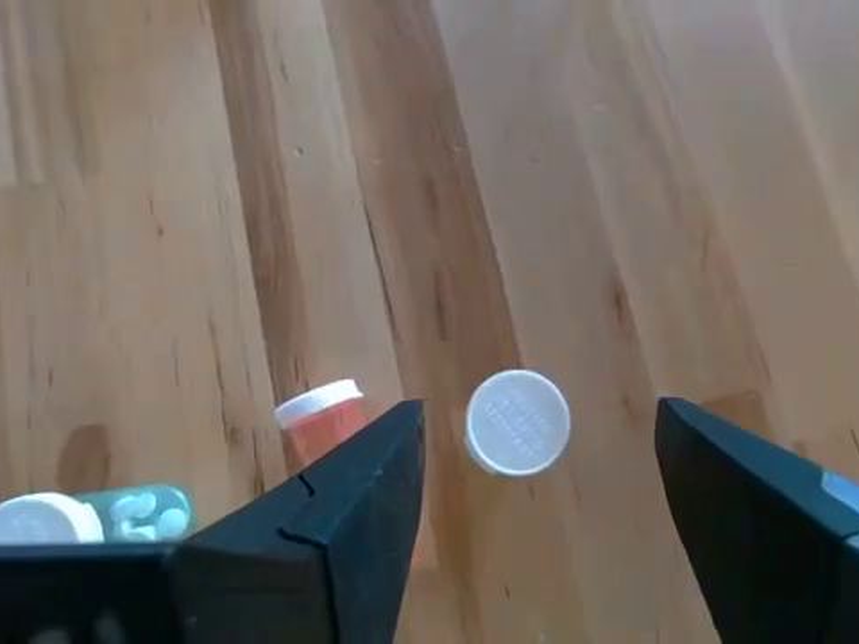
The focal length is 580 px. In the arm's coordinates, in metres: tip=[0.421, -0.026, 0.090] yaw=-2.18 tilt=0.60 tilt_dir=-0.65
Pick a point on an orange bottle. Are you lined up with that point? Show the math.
Orange bottle: at (324, 412)
Where the gripper would land if lowered straight down: (532, 432)
Gap right in the picture ≈ -0.064 m
Gap up in the picture ≈ 0.008 m
Picture right, in the arm's axes = (cos(yaw), sin(yaw)) = (cos(-2.18), sin(-2.18)) = (-0.572, -0.820)
Picture up, in the arm's axes = (-sin(yaw), cos(yaw)) = (0.820, -0.572)
Move = gap right × picture right + gap up × picture up = -0.064 × (-0.572, -0.820) + 0.008 × (0.820, -0.572) = (0.043, 0.048) m
Goal = tip + move = (0.421, -0.026) + (0.043, 0.048) = (0.464, 0.022) m
Length of the move = √(0.043² + 0.048²) = 0.064 m
Lined up (within 0.02 m)? 0.064 ≥ 0.02, so no
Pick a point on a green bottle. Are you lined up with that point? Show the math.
Green bottle: at (92, 516)
Where the gripper would land if lowered straight down: (532, 432)
Gap right in the picture ≈ -0.108 m
Gap up in the picture ≈ -0.022 m
Picture right, in the arm's axes = (cos(yaw), sin(yaw)) = (cos(-2.18), sin(-2.18)) = (-0.572, -0.820)
Picture up, in the arm's axes = (-sin(yaw), cos(yaw)) = (0.820, -0.572)
Move = gap right × picture right + gap up × picture up = -0.108 × (-0.572, -0.820) + (-0.022) × (0.820, -0.572) = (0.044, 0.101) m
Goal = tip + move = (0.421, -0.026) + (0.044, 0.101) = (0.465, 0.075) m
Length of the move = √(0.044² + 0.101²) = 0.110 m
Lined up (within 0.02 m)? 0.110 ≥ 0.02, so no
